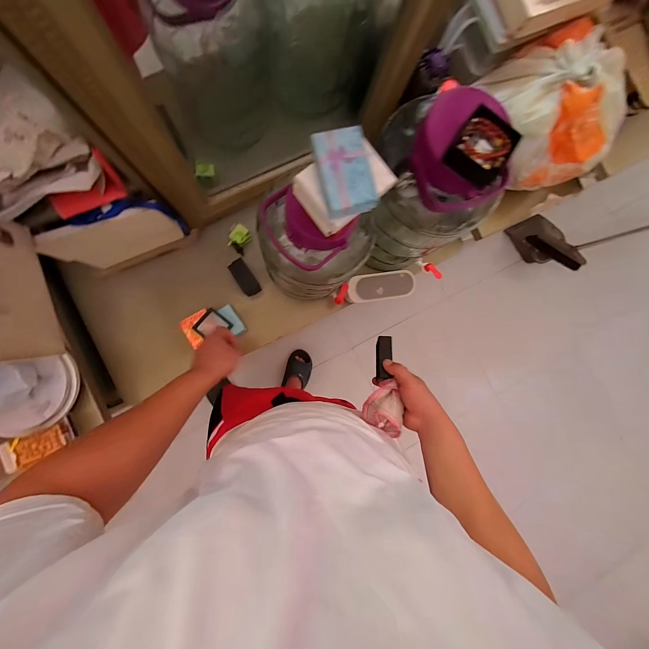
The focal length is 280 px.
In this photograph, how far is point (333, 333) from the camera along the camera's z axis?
1.384 meters

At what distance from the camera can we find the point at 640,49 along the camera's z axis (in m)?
0.641

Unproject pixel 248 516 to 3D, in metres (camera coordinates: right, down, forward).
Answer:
(-0.050, 0.127, 0.185)

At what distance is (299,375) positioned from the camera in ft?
4.220

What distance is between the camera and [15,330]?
1.236 ft

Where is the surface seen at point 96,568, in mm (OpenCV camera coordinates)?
(-129, 137, 157)

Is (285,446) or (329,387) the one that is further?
(329,387)

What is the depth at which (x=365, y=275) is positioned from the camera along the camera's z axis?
0.720 m

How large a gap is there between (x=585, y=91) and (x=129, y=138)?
2.645 feet

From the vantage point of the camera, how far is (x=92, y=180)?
16.83 inches

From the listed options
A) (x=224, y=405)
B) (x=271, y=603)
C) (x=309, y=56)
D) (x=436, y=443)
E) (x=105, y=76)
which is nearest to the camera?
(x=271, y=603)

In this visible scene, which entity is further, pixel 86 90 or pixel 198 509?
pixel 86 90

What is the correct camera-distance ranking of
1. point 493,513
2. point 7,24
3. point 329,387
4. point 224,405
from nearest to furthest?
point 7,24
point 493,513
point 224,405
point 329,387

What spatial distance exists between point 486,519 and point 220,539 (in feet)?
1.160

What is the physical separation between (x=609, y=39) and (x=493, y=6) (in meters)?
0.317

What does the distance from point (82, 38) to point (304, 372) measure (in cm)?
115.4

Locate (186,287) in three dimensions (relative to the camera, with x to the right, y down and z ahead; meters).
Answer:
(-0.388, -0.105, 0.783)

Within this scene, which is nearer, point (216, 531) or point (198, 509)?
point (216, 531)

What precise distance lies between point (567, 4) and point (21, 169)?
2.995 ft

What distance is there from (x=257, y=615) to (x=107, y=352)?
0.802 metres

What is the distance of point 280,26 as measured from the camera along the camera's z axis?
0.678m

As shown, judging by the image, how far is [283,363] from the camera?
4.491ft

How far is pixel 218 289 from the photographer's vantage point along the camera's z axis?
805 millimetres
